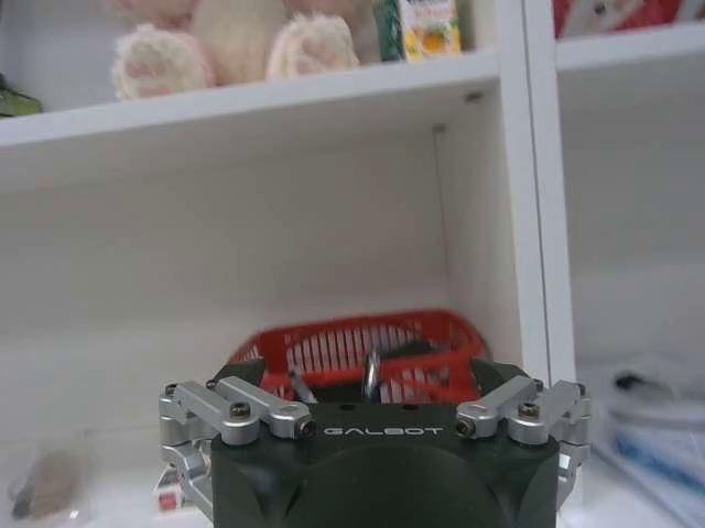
Prompt: the point at (87, 138) further from lens than the point at (576, 167)
Response: no

Prompt: From this vantage point, how far off is the point at (50, 36), in cm? Round it.
Response: 51 cm, roughly.

Prompt: Work out how far the point at (621, 353) is from the camera's viewpoint. (in cm) Round it.
Response: Estimated at 56 cm.

